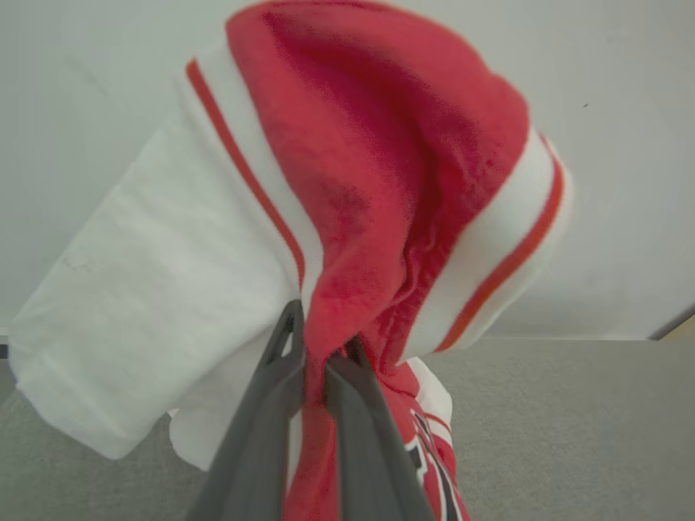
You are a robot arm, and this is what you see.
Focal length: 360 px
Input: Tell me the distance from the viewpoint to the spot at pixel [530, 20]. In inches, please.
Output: I'd say 12.8 inches.
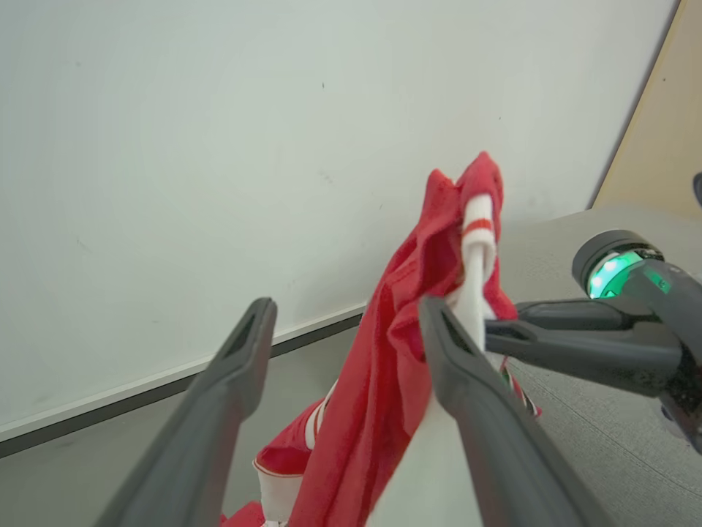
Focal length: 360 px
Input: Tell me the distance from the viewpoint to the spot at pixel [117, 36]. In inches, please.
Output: I'd say 17.4 inches.
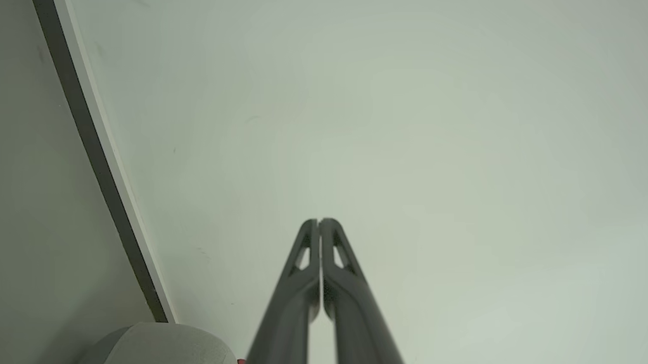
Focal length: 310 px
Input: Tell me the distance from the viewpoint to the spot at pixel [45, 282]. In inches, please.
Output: I'd say 21.1 inches.
